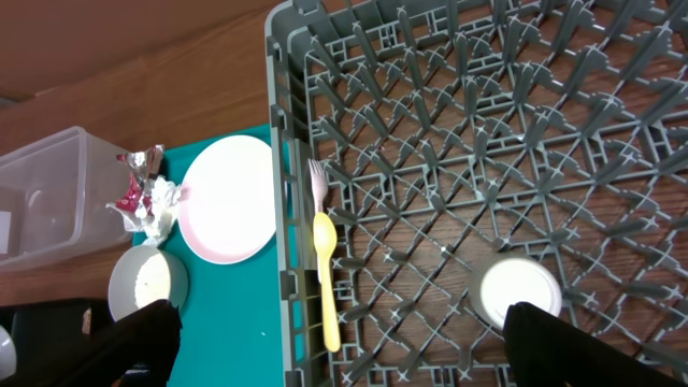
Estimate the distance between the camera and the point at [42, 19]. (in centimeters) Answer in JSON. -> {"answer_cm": 57.6}
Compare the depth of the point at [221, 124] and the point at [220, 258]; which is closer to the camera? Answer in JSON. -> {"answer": "point at [220, 258]"}
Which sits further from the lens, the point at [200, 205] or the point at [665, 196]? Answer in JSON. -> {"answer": "point at [200, 205]"}
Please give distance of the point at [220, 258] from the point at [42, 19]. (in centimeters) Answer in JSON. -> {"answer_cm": 51.1}
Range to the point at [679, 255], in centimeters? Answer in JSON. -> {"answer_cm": 31.7}
